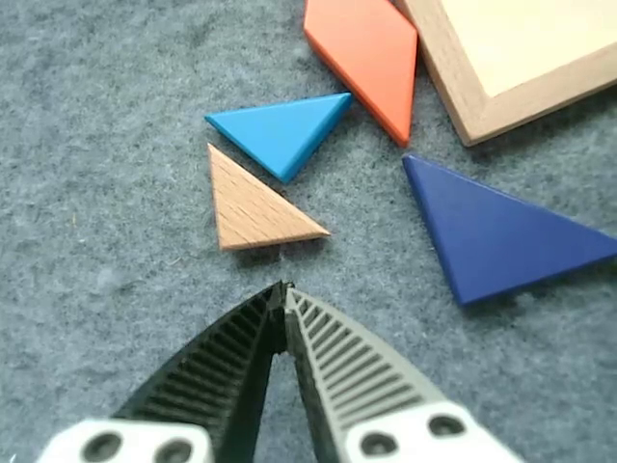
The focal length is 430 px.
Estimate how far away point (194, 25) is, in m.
0.152
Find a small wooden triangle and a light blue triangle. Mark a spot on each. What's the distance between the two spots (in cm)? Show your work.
Small wooden triangle: pixel (255, 217), depth ≈ 13.3 cm
Light blue triangle: pixel (281, 134), depth ≈ 13.4 cm
Difference in the image plane ≈ 2.7 cm
Depth difference = 13.4 − 13.3 = 0.1 cm
Total distance = √(difference in the image plane² + depth difference²) = √(2.7² + 0.1²) = 2.7 cm
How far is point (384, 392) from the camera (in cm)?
8.2
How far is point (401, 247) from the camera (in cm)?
13.5
